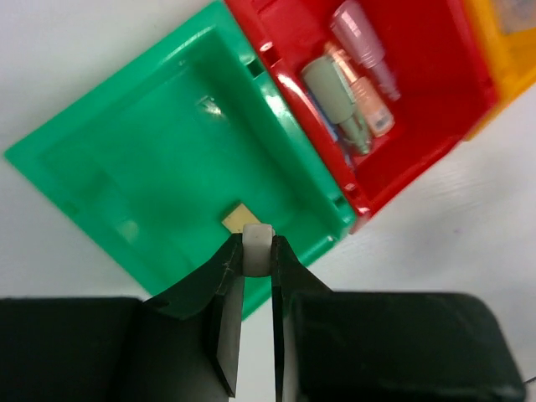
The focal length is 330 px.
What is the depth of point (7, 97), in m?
0.199
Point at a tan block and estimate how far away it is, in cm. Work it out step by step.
Location: (241, 218)
Endpoints: (230, 231), (251, 212)
Span in pixels = √((251 - 230)² + (231 - 212)²) = 28 px
True span ≈ 2.1 cm
Distance from the camera = focal length · true span / span in pixels = 330 · 2.1 / 28 = 24.8 cm
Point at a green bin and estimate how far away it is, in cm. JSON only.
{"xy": [152, 167], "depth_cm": 23.0}
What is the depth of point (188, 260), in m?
0.252
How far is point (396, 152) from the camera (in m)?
0.263
